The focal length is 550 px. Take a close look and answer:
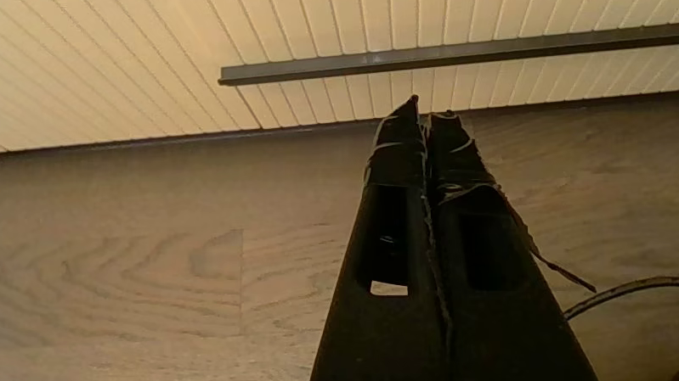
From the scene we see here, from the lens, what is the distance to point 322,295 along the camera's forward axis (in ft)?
2.237

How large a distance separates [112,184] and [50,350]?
8.42 inches

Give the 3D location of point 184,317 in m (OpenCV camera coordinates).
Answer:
(-0.185, 0.152, 0.692)

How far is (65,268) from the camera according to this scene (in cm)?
73.1

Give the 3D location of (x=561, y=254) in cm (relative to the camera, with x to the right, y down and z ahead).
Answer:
(26.3, 7.6, 64.8)

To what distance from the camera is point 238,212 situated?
0.719 metres

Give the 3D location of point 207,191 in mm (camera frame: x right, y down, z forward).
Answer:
(-169, -1, 732)

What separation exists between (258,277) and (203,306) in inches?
2.95

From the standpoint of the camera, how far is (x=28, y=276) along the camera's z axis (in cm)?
73.4

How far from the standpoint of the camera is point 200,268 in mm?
706

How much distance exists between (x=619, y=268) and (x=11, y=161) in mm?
802

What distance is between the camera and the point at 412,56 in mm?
491

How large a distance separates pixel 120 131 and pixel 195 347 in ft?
0.892

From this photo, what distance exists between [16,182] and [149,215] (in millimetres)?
201

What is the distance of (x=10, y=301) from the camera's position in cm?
72.8

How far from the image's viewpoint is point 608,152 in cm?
67.6

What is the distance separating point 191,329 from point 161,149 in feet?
0.792

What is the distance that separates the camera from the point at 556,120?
696mm
